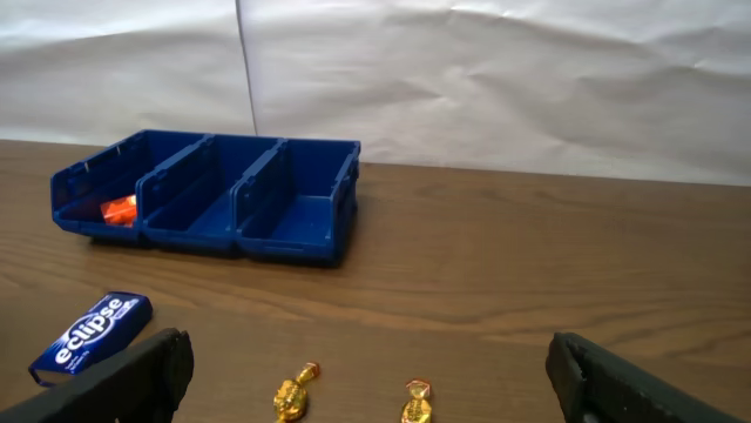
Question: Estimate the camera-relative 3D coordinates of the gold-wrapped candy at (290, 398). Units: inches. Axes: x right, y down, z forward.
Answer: (-2.2, 4.8, 10.1)

